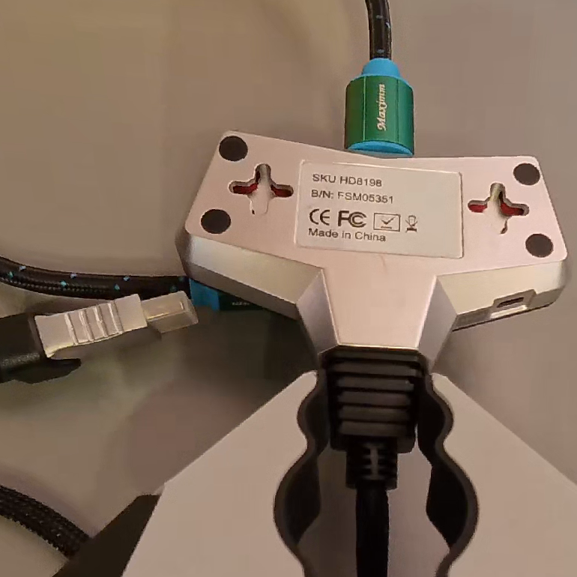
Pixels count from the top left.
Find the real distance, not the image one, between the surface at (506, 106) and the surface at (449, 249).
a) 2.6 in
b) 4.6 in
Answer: b
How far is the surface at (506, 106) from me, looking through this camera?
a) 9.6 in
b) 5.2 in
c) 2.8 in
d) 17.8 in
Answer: a
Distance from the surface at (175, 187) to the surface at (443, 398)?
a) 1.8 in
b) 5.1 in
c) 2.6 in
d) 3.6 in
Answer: b
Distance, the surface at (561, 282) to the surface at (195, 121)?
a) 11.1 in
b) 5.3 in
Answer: b
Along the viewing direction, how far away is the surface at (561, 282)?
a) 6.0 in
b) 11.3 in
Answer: a
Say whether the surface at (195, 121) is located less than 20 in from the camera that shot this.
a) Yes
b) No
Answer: a
